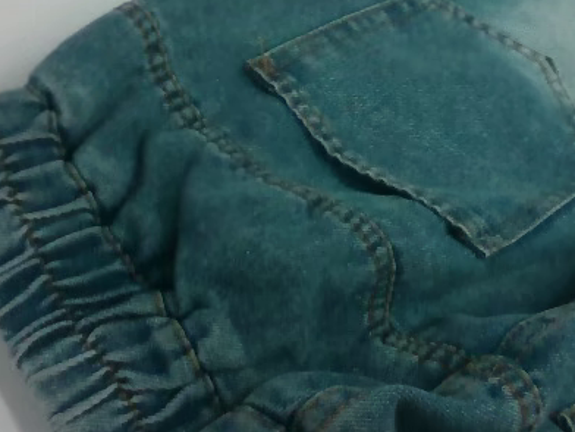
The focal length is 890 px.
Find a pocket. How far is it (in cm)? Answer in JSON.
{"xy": [431, 119], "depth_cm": 34.9}
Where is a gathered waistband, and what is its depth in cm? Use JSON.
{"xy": [52, 274], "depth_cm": 24.7}
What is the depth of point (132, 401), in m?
0.235
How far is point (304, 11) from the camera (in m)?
0.346
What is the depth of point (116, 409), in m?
0.233
